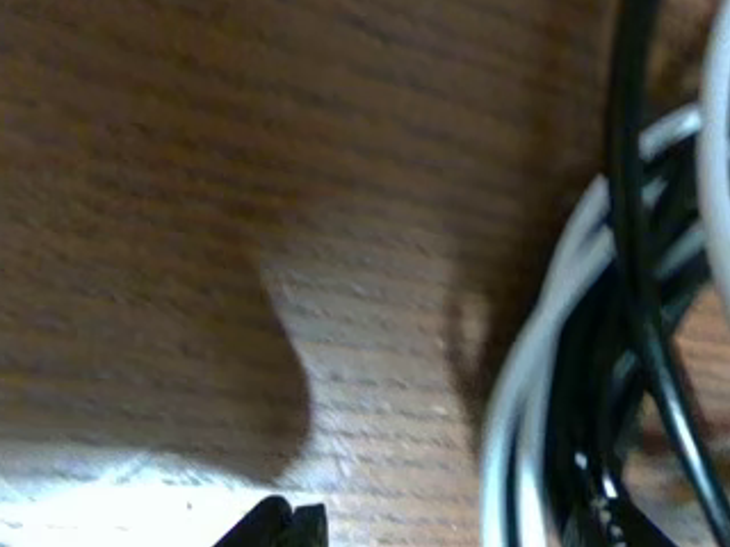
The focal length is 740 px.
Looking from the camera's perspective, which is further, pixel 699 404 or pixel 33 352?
pixel 699 404

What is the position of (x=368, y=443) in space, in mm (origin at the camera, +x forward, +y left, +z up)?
(107, -1, -25)

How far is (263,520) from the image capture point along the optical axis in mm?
88

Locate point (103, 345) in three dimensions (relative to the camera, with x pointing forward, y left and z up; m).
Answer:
(0.093, 0.031, -0.009)

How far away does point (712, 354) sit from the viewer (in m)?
0.119

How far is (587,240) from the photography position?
0.097m

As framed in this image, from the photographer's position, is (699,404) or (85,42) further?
(699,404)

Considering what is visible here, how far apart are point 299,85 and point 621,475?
0.070 m

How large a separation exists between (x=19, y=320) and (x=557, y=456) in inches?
2.74

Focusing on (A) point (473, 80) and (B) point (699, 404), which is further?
(B) point (699, 404)

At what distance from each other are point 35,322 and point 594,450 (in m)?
0.072

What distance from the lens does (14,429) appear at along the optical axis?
94 mm

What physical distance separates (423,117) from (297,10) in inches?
0.77

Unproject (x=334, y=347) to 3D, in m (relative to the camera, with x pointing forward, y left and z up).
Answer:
(0.100, 0.004, -0.010)

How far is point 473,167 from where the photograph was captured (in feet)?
0.316

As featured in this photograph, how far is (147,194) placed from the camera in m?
0.088

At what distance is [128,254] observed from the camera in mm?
90

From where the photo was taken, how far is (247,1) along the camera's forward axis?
3.26 inches

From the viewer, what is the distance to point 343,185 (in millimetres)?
93

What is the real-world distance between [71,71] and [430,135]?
41 millimetres

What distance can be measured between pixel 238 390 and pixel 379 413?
0.80 inches
